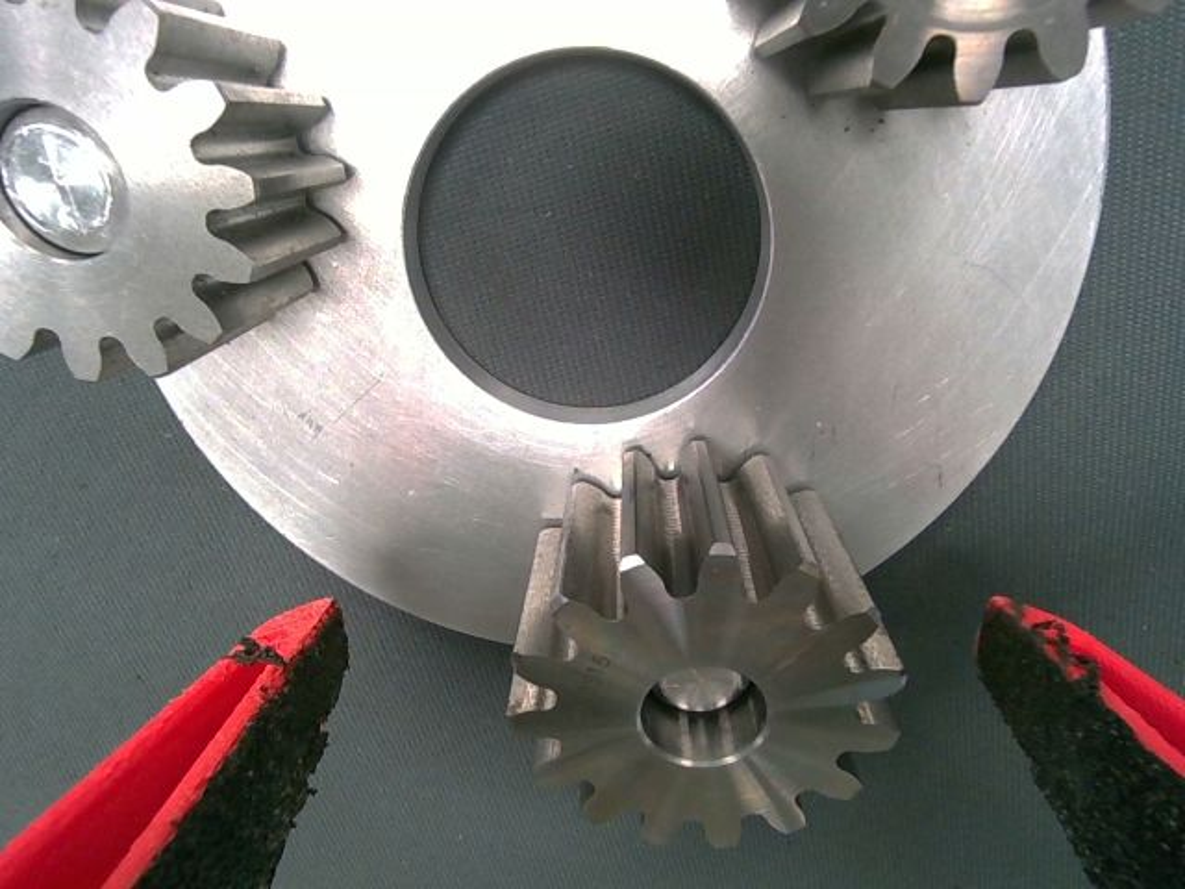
Mirror the photo across its vertical centre line. From the smaller gear at <706, 658>, which way is the larger gear at <162, 230> now, right or left?

right

When the disc is dragged toward the photo's centre, which side of it leads, right or left?

left

To centre the disc, which direction would be counterproductive to pan, left or right?

left

With x increasing rightward in the image, would sorting the list [the smaller gear at <706, 658>, the larger gear at <162, 230>] by descending x leave it unchanged?

yes

